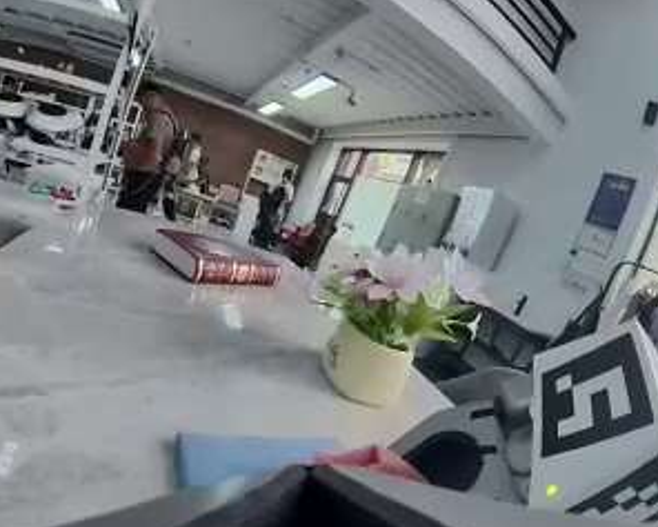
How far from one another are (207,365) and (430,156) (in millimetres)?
4641

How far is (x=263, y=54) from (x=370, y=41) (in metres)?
1.633

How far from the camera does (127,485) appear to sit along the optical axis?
0.529 feet

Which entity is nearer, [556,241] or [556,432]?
[556,432]

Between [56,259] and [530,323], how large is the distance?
308.2 cm

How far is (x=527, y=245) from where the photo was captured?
2.863 meters

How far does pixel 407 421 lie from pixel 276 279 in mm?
423

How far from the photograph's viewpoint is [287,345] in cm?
46.6

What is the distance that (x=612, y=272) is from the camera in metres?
2.177

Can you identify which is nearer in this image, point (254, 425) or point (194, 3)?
point (254, 425)

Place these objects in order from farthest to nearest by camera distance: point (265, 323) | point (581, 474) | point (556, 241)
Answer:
point (556, 241) → point (265, 323) → point (581, 474)

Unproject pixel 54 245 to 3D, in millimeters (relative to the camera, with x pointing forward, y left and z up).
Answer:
(442, 437, 39)

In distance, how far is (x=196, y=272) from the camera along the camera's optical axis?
0.536 metres

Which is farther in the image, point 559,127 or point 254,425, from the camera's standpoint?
point 559,127

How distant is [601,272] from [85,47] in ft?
23.842

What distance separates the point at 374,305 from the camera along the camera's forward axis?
1.322 ft

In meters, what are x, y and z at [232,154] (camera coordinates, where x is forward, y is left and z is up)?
(5.183, 1.521, 1.771)

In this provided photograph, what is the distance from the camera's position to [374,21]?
7.990ft

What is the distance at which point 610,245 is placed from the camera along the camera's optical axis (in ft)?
7.375

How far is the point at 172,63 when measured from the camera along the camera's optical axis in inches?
195.82

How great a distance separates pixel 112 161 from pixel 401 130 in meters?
3.798

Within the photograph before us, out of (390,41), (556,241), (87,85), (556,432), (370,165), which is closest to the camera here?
(556,432)

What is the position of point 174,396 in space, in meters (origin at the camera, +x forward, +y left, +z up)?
(0.263, 0.136, -0.117)
